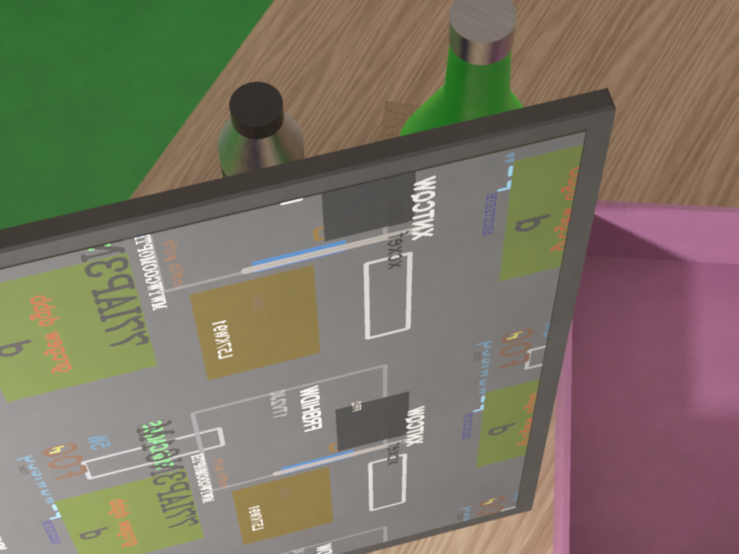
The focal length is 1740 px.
<question>Is the surface at (709,276) more than 200 cm from where the picture was taken?</question>
<answer>No.</answer>
<question>So which is further, the surface at (627,457) or the surface at (189,35)?</question>
<answer>The surface at (189,35) is the more distant one.</answer>
<question>Relative to the camera, is the surface at (143,252) nearer than the surface at (605,297)?</question>
<answer>Yes.</answer>
